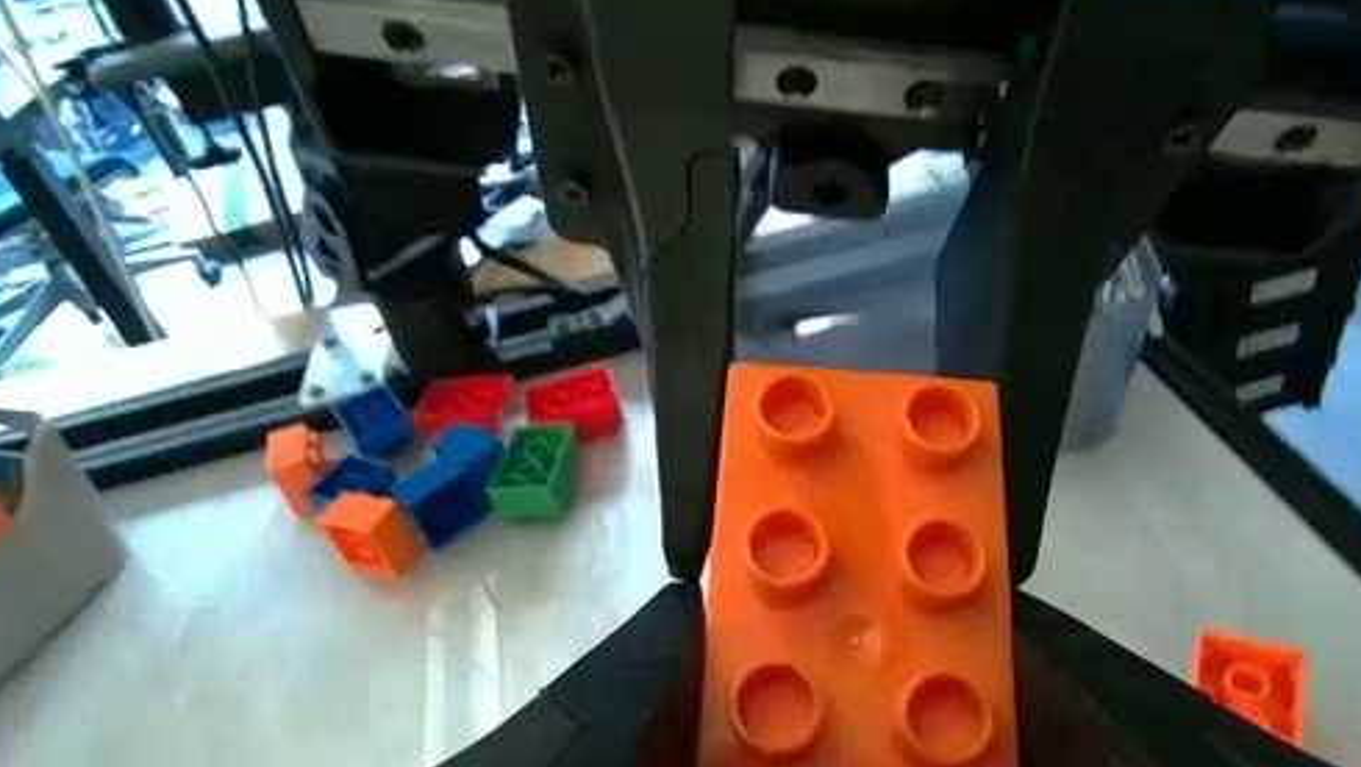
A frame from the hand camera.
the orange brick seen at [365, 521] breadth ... 0.047 m
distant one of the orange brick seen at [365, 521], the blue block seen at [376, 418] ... the blue block
